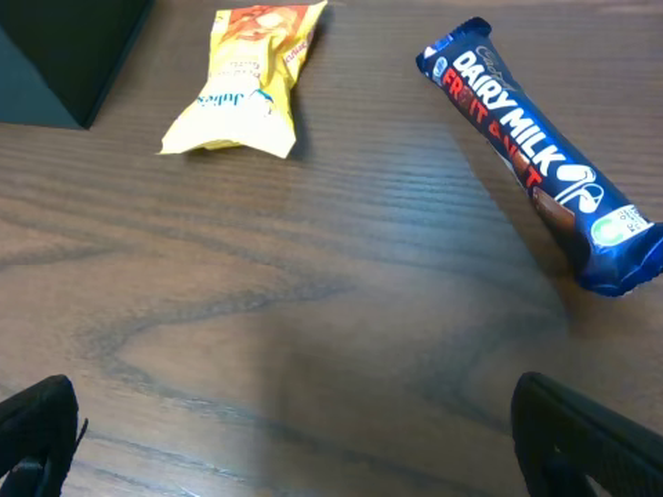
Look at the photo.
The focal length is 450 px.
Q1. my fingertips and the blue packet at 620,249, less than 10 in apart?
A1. yes

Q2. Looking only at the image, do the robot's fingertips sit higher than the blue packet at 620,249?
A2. no

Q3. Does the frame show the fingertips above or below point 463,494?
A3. above

